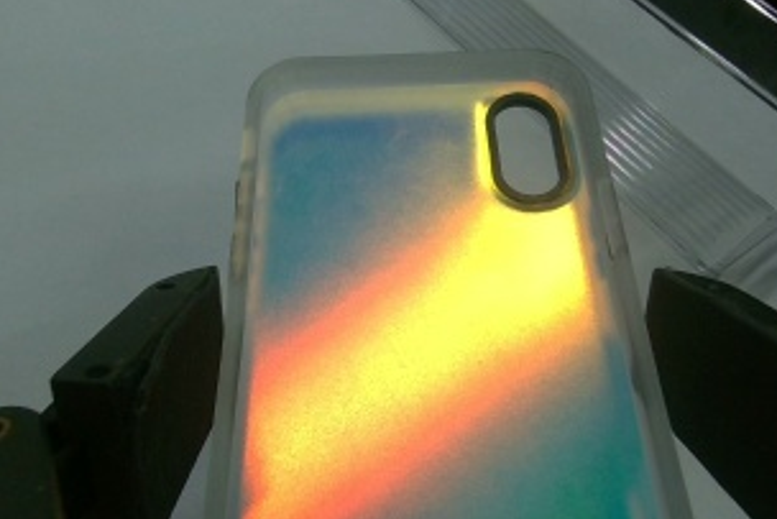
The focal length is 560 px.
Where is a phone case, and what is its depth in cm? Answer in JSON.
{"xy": [446, 464], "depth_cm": 7.8}
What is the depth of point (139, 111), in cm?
21.3
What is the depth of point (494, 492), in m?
0.076
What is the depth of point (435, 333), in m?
0.085
